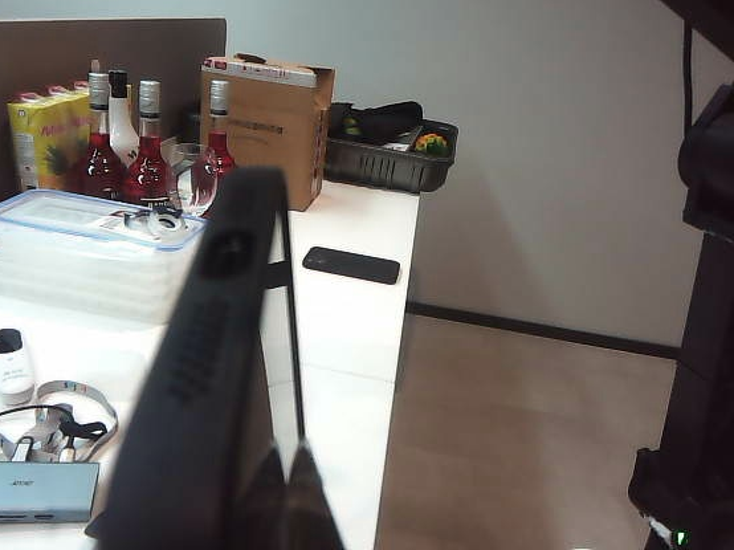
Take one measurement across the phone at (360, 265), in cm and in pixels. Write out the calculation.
True size: about 16.7 cm
Endpoints: (304, 255), (398, 273)
Size in the image = sqrt((398 - 304)^2 + (273 - 255)^2) = 96 px
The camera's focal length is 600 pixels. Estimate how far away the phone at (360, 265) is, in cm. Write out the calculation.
Distance = focal length * true size / size in the image = 600 * 16.7 / 96 = 104.4 cm
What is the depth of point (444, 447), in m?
1.72
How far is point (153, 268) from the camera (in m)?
0.78
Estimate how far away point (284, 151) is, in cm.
127.3
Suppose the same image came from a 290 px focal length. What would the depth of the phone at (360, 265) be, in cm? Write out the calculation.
Distance = focal length * true size / size in the image = 290 * 16.7 / 96 = 50.4 cm
